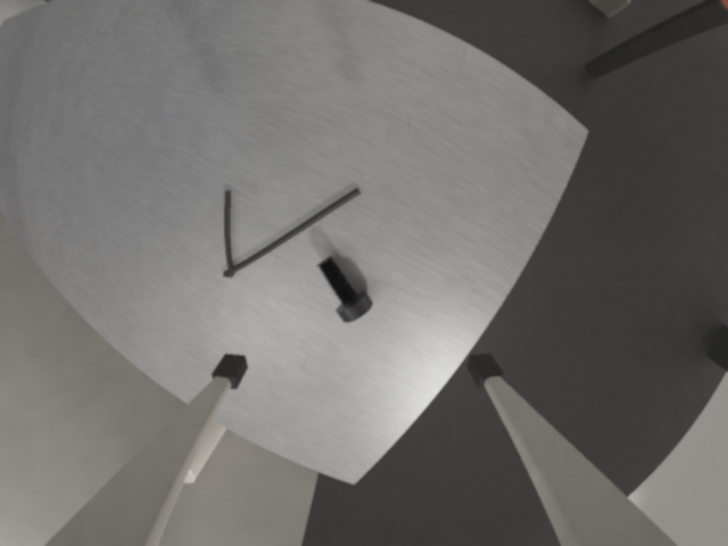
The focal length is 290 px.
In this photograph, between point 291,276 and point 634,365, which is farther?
point 634,365

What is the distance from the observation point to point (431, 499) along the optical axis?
1.607 metres

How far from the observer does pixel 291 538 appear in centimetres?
36.5

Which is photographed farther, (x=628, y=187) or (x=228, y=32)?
(x=628, y=187)

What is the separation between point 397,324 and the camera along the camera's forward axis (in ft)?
0.844

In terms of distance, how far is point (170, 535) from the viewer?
253 millimetres

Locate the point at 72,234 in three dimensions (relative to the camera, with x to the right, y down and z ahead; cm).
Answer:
(-41.9, -5.5, 26.0)

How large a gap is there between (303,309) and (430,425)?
1464 millimetres

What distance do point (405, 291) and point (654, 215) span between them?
1.822 metres

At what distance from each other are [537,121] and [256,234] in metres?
0.275

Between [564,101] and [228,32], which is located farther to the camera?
[564,101]

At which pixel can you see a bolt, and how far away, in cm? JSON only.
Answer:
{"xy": [345, 292], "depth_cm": 23.0}

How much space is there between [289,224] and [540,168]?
0.753 ft

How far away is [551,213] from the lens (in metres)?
0.222

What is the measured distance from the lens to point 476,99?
0.665 ft

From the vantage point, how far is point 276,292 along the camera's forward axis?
25.7 cm

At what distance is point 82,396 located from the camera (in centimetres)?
35.3

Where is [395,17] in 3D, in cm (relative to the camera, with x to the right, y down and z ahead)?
(2.8, -22.8, 18.6)
